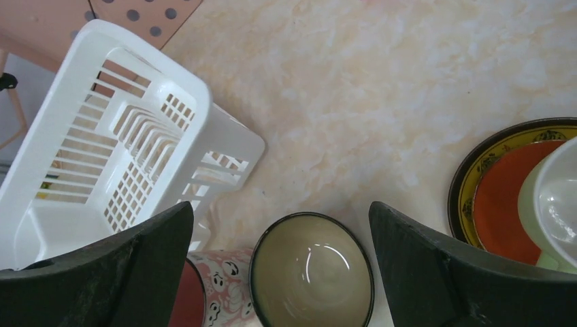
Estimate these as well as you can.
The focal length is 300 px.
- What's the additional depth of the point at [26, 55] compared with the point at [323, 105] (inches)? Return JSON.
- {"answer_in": 3.5}
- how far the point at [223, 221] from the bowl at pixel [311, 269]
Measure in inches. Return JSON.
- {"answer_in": 5.8}
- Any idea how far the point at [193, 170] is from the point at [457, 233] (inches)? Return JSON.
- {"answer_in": 9.7}
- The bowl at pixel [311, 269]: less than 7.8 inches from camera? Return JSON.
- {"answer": false}
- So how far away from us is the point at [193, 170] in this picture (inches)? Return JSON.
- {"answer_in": 11.1}
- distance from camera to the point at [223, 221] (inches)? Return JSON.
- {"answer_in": 15.9}
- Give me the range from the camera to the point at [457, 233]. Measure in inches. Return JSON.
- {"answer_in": 10.0}
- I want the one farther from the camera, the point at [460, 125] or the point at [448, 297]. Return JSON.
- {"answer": "point at [460, 125]"}
